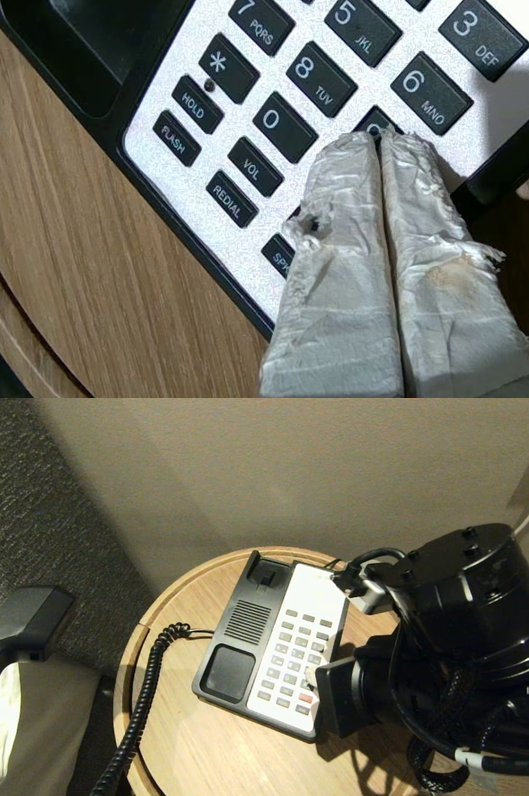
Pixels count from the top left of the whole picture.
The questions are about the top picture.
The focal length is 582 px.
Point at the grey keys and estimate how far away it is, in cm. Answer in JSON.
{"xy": [343, 22], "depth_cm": 12.0}
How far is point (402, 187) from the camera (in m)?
0.106
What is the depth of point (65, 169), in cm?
21.7
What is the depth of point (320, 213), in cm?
10.1
